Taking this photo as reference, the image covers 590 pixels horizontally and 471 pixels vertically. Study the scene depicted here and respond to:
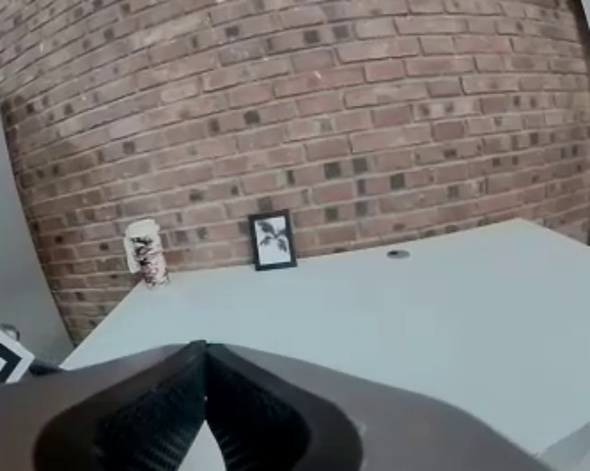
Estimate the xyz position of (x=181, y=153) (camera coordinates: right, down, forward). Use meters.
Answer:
(-0.293, -0.222, 0.648)

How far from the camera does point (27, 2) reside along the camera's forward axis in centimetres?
39.9

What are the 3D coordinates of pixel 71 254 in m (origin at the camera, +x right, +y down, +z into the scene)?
(-0.738, 0.076, 0.697)

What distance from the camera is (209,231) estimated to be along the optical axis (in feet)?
2.376

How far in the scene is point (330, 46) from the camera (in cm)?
61.3

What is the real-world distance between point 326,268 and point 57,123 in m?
0.898

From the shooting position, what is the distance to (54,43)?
476mm

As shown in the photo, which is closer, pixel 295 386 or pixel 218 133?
pixel 295 386

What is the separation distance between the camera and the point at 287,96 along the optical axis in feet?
2.096

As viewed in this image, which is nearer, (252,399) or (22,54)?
(252,399)

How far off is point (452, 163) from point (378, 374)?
0.629 meters

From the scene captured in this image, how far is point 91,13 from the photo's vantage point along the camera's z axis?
473mm

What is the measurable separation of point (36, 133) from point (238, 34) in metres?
0.706

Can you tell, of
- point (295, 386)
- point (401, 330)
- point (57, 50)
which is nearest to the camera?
point (295, 386)

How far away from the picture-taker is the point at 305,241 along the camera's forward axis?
2.505ft

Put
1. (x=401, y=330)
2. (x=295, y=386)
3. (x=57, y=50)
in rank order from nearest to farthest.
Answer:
1. (x=295, y=386)
2. (x=401, y=330)
3. (x=57, y=50)

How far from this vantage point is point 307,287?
24.14 inches

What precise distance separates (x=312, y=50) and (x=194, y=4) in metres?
0.335

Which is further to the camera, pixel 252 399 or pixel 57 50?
pixel 57 50

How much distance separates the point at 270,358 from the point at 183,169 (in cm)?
67.1

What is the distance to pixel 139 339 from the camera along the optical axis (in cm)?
45.4

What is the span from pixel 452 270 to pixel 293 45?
25.33 inches

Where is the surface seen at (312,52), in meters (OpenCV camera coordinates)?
(0.068, -0.455, 0.611)
